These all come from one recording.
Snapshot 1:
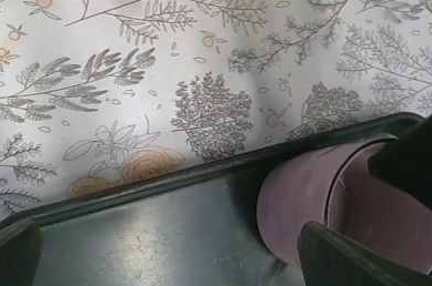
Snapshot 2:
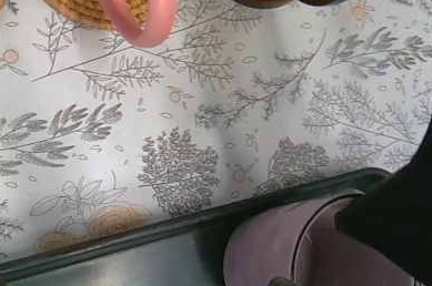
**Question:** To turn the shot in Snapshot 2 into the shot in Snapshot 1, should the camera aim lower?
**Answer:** yes

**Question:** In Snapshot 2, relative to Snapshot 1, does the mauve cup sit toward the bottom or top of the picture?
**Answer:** bottom

